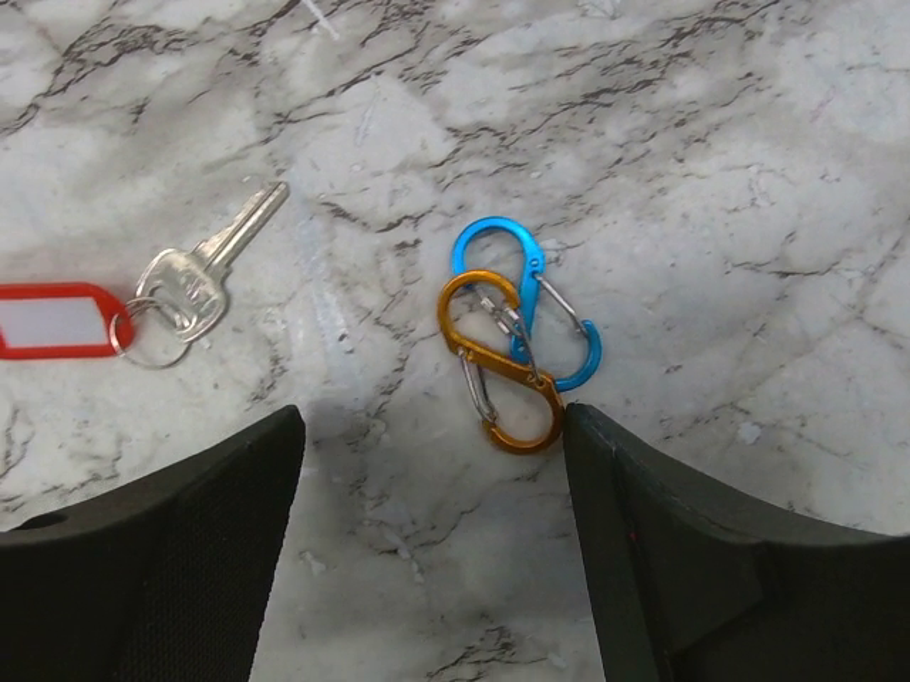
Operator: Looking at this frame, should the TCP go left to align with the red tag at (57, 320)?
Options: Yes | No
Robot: Yes
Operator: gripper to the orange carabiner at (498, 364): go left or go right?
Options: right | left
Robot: right
